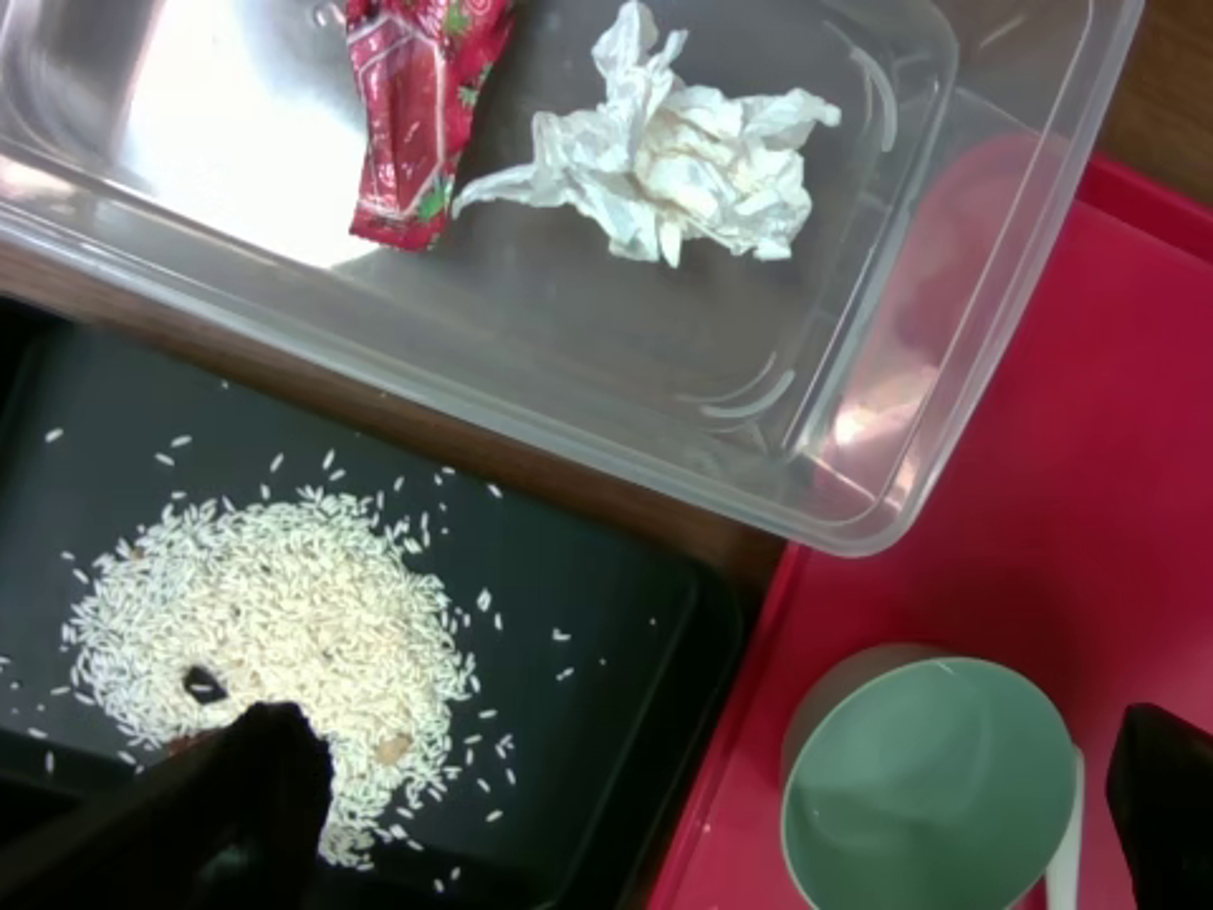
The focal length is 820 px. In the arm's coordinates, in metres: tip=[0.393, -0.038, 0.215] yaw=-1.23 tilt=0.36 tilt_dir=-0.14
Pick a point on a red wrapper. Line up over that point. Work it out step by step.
Red wrapper: at (415, 102)
Where the gripper would land: (614, 466)
Gap right in the image ≈ -0.065 m
Gap up in the image ≈ 0.125 m
Image right, in the arm's axes = (cos(yaw), sin(yaw)) = (cos(-1.23), sin(-1.23)) = (0.334, -0.942)
Image up, in the arm's axes = (-sin(yaw), cos(yaw)) = (0.942, 0.334)
Move = gap right × image right + gap up × image up = -0.065 × (0.334, -0.942) + 0.125 × (0.942, 0.334) = (0.096, 0.103) m
Goal = tip + move = (0.393, -0.038) + (0.096, 0.103) = (0.489, 0.065) m
Distance to move = √(0.096² + 0.103²) = 0.141 m
Lined up already (within 0.02 m)? 0.141 ≥ 0.02, so no
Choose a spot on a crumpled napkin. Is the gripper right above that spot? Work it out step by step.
Crumpled napkin: at (665, 155)
Where the gripper would land: (614, 466)
Gap right in the image ≈ 0.015 m
Gap up in the image ≈ 0.108 m
Image right, in the arm's axes = (cos(yaw), sin(yaw)) = (cos(-1.23), sin(-1.23)) = (0.334, -0.942)
Image up, in the arm's axes = (-sin(yaw), cos(yaw)) = (0.942, 0.334)
Move = gap right × image right + gap up × image up = 0.015 × (0.334, -0.942) + 0.108 × (0.942, 0.334) = (0.107, 0.022) m
Goal = tip + move = (0.393, -0.038) + (0.107, 0.022) = (0.500, -0.016) m
Distance to move = √(0.107² + 0.022²) = 0.109 m
Lined up (within 0.02 m)? 0.109 ≥ 0.02, so no
